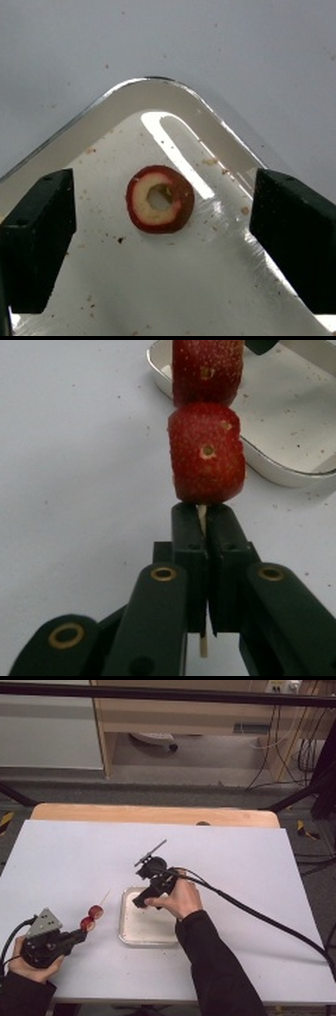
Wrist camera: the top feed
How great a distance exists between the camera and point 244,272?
134 millimetres

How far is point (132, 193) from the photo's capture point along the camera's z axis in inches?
4.89

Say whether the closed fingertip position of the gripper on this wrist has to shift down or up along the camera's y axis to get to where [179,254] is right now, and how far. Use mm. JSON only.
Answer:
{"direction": "down", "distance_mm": 32}

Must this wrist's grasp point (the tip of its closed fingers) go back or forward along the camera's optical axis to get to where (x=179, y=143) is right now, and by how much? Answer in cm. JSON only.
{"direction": "forward", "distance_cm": 3.3}

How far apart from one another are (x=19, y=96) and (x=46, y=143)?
4.6cm

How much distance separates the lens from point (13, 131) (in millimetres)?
153

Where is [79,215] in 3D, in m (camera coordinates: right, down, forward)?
(-0.042, 0.022, 0.141)

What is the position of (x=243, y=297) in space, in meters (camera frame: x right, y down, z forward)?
(0.031, 0.055, 0.132)

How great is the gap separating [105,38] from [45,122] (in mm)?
55

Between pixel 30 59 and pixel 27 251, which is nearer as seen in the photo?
pixel 27 251

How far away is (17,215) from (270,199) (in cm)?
6.8

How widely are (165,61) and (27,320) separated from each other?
14.2 centimetres

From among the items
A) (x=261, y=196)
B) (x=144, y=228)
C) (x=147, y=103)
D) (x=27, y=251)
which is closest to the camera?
(x=27, y=251)

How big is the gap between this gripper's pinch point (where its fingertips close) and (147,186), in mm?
13

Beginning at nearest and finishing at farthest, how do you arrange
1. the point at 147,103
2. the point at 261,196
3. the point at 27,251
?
the point at 27,251, the point at 261,196, the point at 147,103

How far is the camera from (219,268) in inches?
5.30

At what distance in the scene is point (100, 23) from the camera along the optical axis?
6.36 inches

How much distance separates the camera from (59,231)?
8.2 cm

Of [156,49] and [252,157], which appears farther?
[156,49]

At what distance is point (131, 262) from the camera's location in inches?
5.35

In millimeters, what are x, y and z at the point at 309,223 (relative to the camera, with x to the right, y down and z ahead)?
(33, 13, 74)

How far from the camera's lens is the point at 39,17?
164 mm

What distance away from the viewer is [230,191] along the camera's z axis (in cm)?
14.0

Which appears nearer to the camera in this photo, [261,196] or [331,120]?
[261,196]

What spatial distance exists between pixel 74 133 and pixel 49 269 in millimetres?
76

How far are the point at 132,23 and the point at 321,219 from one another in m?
0.137

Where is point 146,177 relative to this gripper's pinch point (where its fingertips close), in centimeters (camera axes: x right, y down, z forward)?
(-0.6, -0.3, 1.2)
